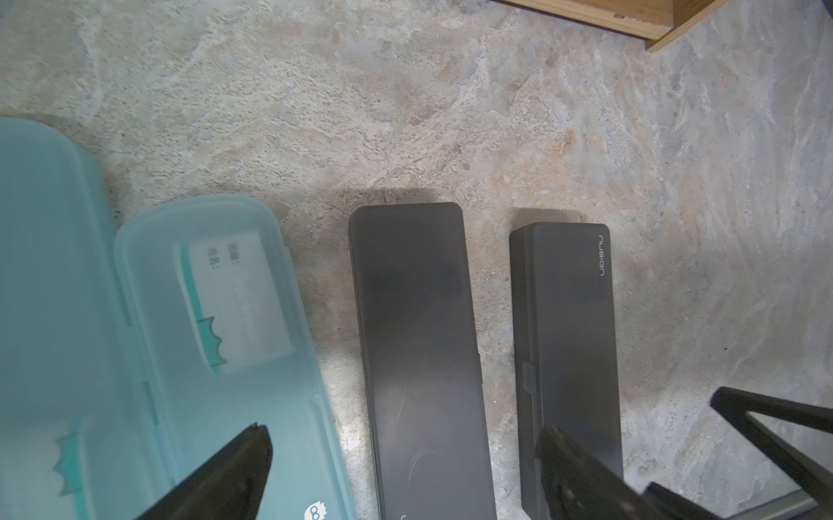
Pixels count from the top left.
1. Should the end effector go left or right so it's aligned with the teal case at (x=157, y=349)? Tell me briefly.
My answer: left.
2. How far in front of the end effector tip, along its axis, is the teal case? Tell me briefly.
Something like 43 millimetres.
